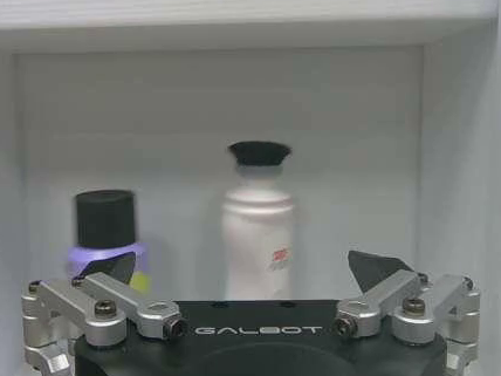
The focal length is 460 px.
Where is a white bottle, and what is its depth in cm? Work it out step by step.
Pixel: (258, 210)
Opposite edges: (222, 220), (293, 220)
Size in the image = 293 − 222 = 71 px
Actual size ≈ 3.7 cm
Depth = focal length × actual size ÷ size in the image = 460 × 3.7 ÷ 71 = 24.0 cm
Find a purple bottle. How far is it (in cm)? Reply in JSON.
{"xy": [109, 207], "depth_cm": 22.9}
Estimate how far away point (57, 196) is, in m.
0.29
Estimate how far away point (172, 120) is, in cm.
28.5
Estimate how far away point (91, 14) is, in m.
0.20
